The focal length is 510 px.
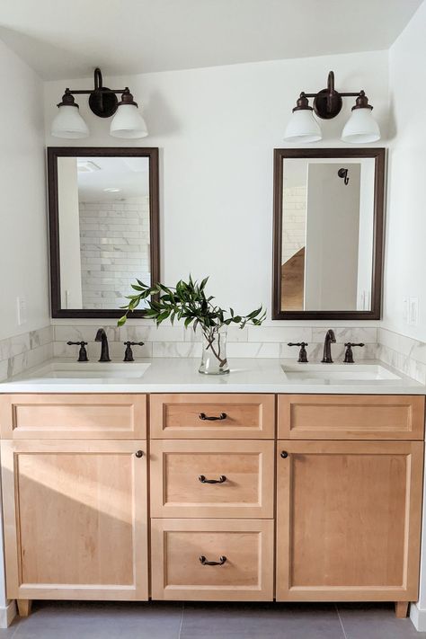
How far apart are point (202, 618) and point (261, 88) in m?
2.31

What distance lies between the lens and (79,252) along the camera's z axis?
2479mm

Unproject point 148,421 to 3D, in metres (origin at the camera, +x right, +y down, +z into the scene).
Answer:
(-0.25, 0.39, 1.96)

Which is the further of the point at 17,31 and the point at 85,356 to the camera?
the point at 85,356

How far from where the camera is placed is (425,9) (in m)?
1.90

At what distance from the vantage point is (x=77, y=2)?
1819 millimetres

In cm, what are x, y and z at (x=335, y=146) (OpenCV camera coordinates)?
(58, -81, 241)

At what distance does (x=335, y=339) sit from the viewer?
96.3 inches

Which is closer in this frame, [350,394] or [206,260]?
[350,394]

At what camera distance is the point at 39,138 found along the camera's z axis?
2395 mm

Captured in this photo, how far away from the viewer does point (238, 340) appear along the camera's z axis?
8.23 feet

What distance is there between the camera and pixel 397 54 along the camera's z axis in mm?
2242

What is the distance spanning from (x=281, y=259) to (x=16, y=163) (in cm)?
124

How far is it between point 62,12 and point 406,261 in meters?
1.65

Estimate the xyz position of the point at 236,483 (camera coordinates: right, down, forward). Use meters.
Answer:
(0.09, 0.63, 1.97)

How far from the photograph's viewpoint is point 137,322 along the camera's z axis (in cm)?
253

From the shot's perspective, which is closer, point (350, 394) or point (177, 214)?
point (350, 394)

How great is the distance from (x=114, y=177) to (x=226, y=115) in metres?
0.61

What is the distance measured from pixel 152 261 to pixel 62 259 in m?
0.44

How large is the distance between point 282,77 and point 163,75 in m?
0.56

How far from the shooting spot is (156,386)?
1.93 m
